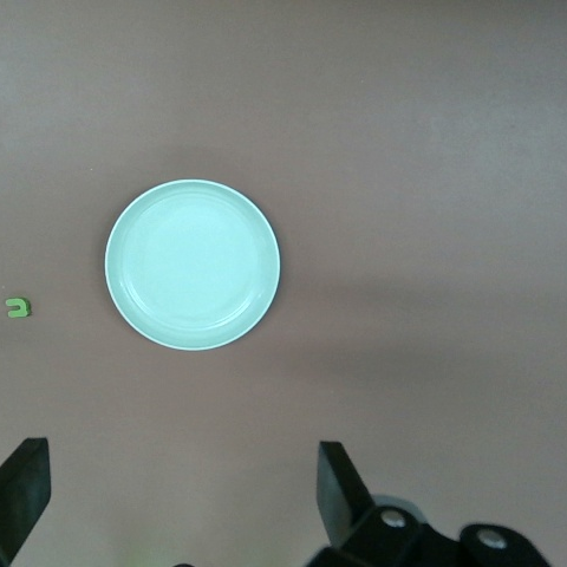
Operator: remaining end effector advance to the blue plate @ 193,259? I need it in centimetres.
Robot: 38.3 centimetres
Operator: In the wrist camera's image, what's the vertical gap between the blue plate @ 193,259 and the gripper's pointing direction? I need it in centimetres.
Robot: 4.6 centimetres up
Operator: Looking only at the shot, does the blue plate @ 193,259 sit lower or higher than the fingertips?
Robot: higher
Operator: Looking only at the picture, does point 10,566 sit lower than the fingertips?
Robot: yes
